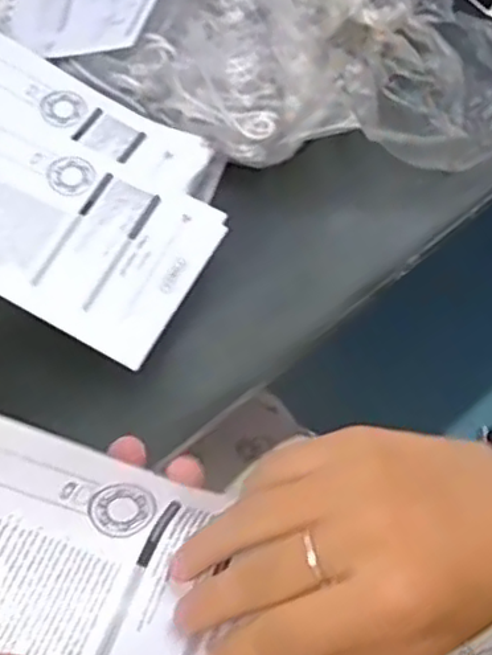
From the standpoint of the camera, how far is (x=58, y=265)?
382mm

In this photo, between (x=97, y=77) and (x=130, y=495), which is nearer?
(x=130, y=495)

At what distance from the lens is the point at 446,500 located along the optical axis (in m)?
0.249

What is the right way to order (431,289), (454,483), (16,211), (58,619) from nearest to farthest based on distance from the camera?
(454,483), (58,619), (16,211), (431,289)

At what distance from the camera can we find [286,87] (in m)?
0.440

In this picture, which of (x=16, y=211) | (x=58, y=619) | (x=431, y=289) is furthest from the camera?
(x=431, y=289)

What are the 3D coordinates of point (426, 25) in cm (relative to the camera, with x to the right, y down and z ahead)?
(11.2, -18.8, 45.2)

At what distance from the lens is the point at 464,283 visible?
1446mm

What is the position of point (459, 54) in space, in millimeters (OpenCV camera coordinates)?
(134, -171, 457)

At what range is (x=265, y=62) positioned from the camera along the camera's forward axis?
439 mm

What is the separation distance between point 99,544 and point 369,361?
4.238 ft

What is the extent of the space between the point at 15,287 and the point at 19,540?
0.448 feet

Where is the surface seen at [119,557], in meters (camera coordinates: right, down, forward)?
(-0.047, 0.086, 0.293)

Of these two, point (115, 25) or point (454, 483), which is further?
point (115, 25)

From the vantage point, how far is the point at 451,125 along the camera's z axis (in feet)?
1.452

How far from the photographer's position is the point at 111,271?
38.3 cm

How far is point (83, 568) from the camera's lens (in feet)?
0.952

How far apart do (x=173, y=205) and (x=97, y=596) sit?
19.7cm

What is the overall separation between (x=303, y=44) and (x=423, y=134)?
8.9cm

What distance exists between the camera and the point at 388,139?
41.5 centimetres

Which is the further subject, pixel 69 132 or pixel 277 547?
pixel 69 132

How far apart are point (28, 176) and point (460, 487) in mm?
271

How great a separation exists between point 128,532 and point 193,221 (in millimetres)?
169
